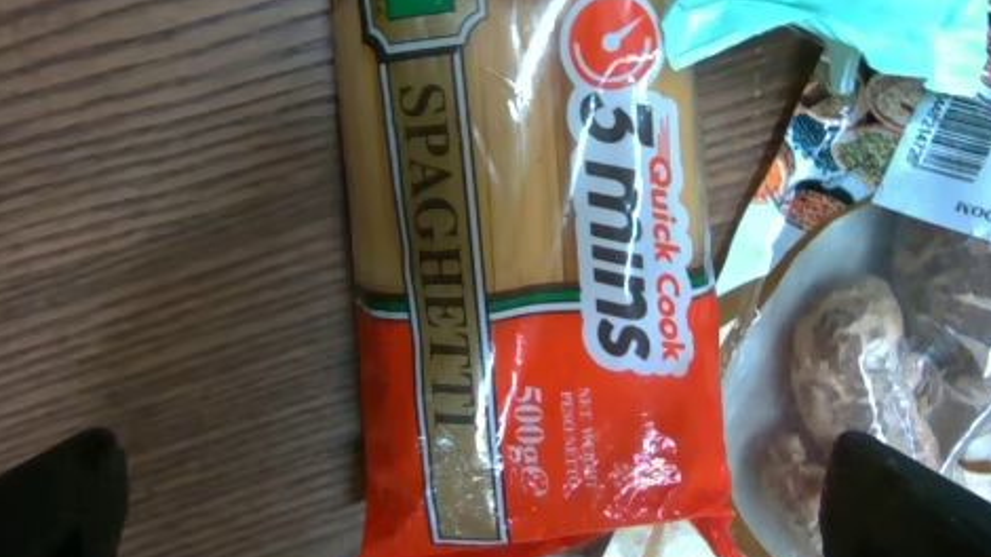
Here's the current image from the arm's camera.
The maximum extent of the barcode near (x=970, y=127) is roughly 1.9 cm.
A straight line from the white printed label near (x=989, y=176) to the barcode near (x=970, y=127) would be 1.2 cm long.
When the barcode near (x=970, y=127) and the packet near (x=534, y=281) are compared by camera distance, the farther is the barcode.
